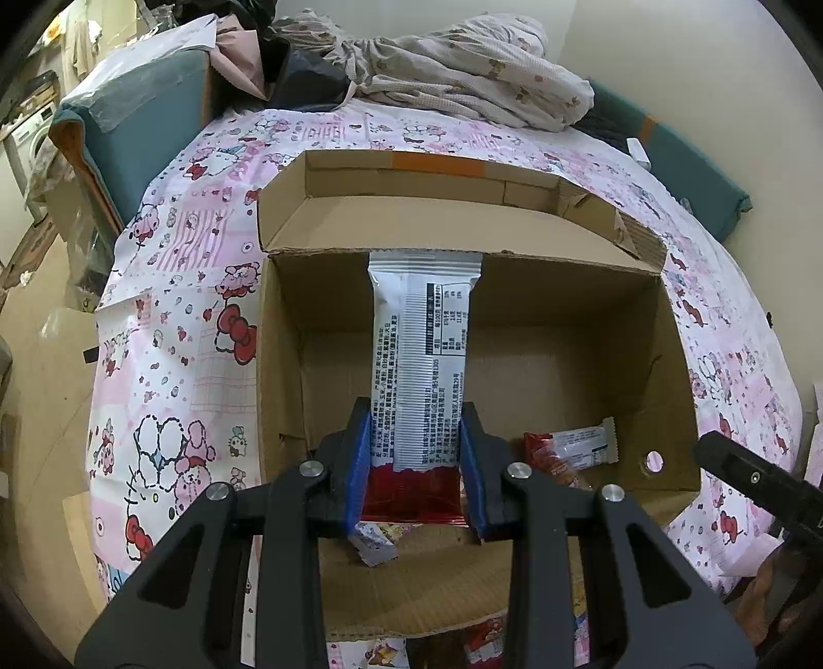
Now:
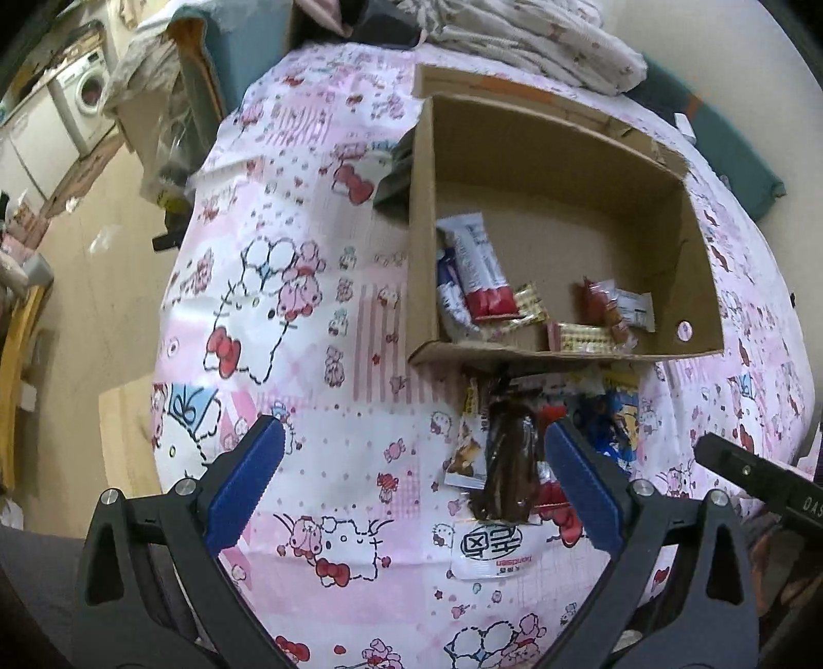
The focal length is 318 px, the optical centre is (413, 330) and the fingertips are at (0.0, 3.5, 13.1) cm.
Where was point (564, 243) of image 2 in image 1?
[496, 387]
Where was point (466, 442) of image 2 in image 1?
[382, 644]
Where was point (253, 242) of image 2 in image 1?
[142, 421]
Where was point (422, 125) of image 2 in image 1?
[267, 292]
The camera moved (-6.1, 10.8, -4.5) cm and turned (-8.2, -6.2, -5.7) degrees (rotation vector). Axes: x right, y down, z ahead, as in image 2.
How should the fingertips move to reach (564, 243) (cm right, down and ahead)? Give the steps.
In image 1: (496, 387)
Lens distortion: too large to triangulate
Depth ≈ 28.9 cm
Right of the camera ≈ 15.3 cm
Down from the camera ≈ -8.8 cm
From the fingertips = (right, down, depth) - fingertips = (15.3, -8.8, 28.9) - (0.0, 3.5, 13.1) = (15.3, -12.3, 15.8) cm
Between the fingers? no
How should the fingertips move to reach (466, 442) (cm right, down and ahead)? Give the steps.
In image 1: (382, 644)
Lens distortion: too large to triangulate
Depth ≈ 20.8 cm
Right of the camera ≈ 3.6 cm
Down from the camera ≈ 7.8 cm
From the fingertips = (right, down, depth) - fingertips = (3.6, 7.8, 20.8) - (0.0, 3.5, 13.1) = (3.6, 4.3, 7.7) cm
Between the fingers? no
